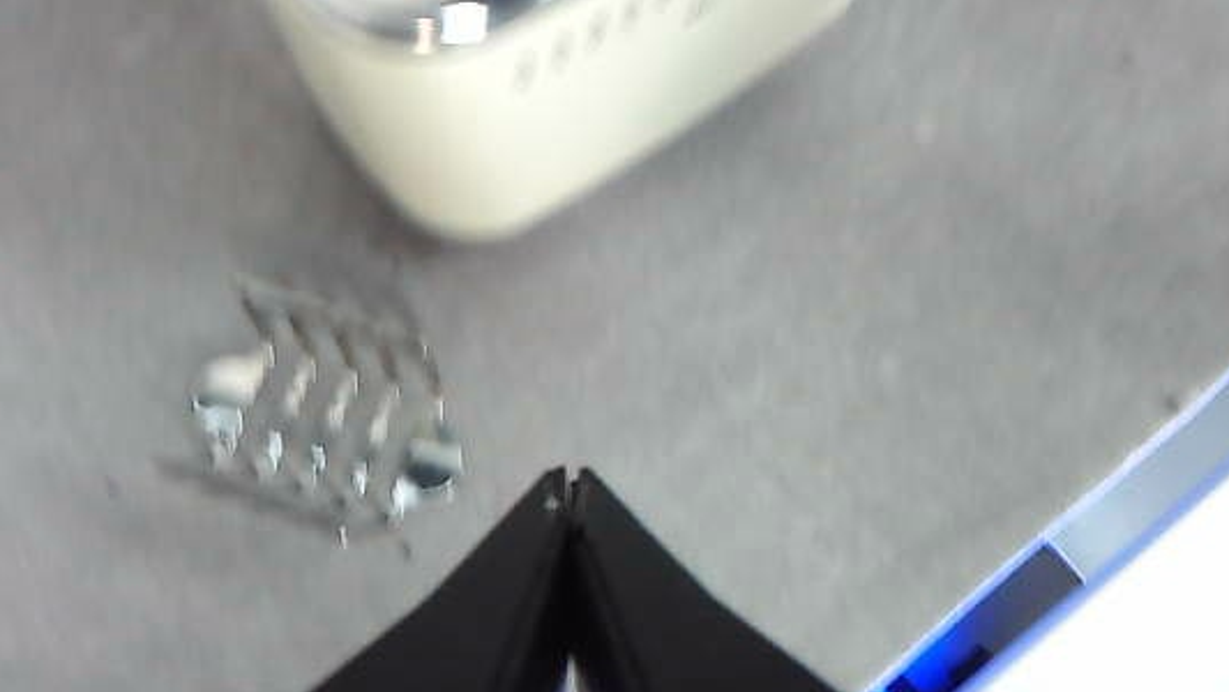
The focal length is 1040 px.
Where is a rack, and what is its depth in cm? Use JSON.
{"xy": [319, 432], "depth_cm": 43.9}
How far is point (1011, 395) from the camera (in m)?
0.440
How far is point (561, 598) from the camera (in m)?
0.111
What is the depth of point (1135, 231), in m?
0.462
